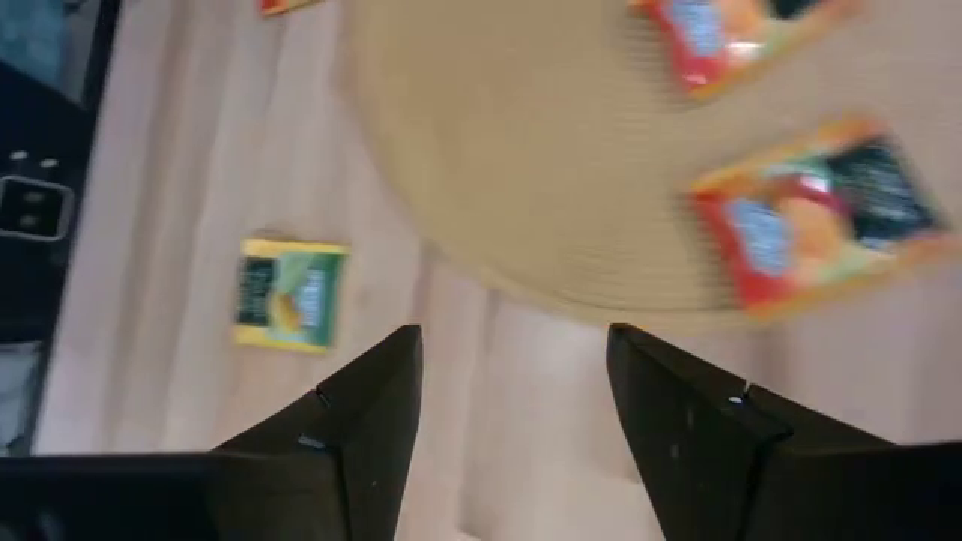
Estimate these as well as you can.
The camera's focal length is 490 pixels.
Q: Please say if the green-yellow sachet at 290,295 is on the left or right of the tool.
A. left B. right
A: A
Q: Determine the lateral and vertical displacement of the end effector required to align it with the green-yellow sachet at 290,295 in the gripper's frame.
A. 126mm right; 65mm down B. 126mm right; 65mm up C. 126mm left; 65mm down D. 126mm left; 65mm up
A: C
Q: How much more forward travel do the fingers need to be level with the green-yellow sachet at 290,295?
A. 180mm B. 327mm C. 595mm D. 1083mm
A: A
